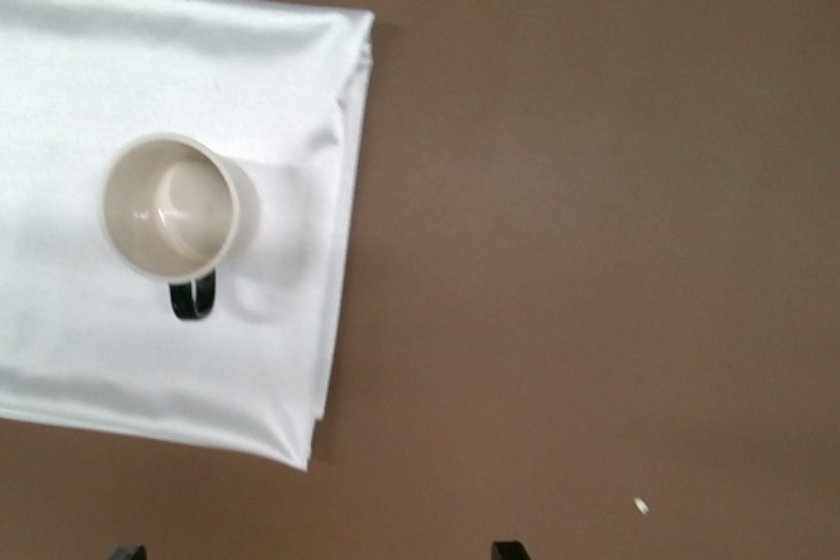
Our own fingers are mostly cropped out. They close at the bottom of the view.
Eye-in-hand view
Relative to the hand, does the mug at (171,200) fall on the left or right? Left, that's it.
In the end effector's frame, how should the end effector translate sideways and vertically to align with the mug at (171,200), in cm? Move the gripper 13.5 cm to the left and 13.4 cm up.
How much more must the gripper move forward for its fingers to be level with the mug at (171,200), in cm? 31.3 cm ahead.
